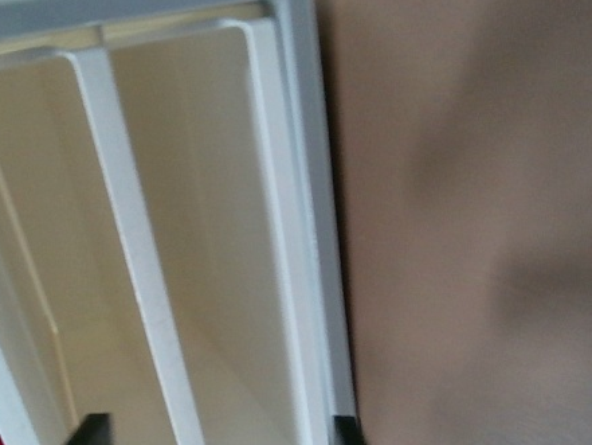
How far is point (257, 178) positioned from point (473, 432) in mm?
138

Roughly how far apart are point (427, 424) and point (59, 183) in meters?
0.410

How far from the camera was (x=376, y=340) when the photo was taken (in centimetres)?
24.0

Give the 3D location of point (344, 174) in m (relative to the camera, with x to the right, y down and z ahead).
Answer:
(0.021, -0.021, 0.232)

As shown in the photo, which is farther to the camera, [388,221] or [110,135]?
[388,221]

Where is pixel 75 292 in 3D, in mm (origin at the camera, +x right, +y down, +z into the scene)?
(-229, 72, 521)

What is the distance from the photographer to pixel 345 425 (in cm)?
14.3

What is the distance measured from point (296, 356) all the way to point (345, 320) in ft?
0.101

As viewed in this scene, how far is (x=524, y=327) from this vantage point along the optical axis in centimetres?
16.4

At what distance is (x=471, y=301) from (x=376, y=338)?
0.222 ft

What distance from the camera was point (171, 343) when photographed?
200 millimetres

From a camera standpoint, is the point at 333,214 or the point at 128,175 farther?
the point at 333,214

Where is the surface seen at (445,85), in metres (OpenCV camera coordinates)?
(0.046, -0.043, 0.170)

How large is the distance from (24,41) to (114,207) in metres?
0.061

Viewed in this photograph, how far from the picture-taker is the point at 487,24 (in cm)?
15.1

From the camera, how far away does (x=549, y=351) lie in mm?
157

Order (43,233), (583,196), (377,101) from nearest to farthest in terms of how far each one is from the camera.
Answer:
(583,196)
(377,101)
(43,233)

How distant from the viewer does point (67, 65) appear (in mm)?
191

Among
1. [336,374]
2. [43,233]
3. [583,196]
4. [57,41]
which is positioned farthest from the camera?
[43,233]

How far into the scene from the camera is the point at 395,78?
0.189 m

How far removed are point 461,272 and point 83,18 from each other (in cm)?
15.2

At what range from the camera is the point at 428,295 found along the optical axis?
20.0cm

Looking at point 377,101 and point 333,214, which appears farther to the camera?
point 333,214
